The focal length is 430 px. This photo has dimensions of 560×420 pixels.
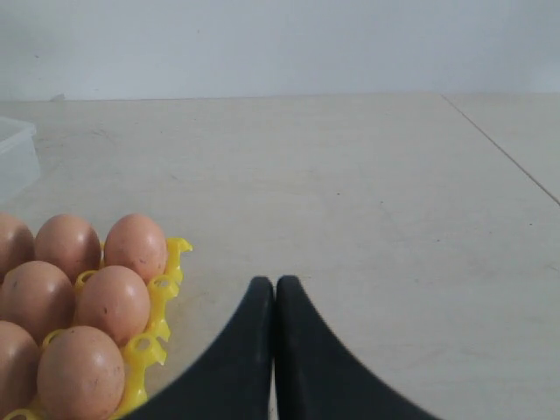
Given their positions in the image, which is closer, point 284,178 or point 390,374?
point 390,374

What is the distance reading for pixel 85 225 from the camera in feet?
1.043

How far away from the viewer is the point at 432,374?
28.9cm

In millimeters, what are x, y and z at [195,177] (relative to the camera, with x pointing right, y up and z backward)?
(-93, 17, -480)

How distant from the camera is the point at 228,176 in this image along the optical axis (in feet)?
1.586

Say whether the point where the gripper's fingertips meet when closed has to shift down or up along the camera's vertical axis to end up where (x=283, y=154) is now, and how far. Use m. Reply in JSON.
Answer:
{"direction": "up", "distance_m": 0.078}

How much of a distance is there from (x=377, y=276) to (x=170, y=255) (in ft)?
0.558

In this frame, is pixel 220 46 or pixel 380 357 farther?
pixel 220 46

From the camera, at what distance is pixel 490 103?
2.209ft

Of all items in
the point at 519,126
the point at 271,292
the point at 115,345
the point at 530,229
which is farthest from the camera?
the point at 519,126

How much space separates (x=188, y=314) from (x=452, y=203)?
0.289m

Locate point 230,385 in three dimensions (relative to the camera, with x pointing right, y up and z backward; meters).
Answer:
(-0.008, -0.030, -0.069)

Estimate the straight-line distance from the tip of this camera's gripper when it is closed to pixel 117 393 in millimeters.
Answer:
163

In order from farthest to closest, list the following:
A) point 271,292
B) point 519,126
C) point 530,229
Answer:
point 519,126 → point 530,229 → point 271,292

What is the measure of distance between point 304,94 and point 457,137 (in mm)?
236

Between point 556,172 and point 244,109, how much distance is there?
0.407 m

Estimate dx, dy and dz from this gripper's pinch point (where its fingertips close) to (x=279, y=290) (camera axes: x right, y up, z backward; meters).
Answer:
(0.001, 0.008, 0.014)

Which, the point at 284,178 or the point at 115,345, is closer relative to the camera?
the point at 115,345

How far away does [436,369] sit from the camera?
0.955 ft

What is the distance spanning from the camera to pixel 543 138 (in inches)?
22.81

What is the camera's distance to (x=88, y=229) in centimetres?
31.9

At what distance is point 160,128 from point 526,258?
445 mm

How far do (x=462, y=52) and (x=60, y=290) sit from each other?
2.095ft

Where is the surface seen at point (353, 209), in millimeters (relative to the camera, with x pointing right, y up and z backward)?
(76, -18, -437)

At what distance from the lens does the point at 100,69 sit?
61.1cm

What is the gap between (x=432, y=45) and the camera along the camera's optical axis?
655 millimetres

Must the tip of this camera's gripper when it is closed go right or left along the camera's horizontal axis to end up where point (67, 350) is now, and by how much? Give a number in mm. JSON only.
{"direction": "left", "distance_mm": 108}
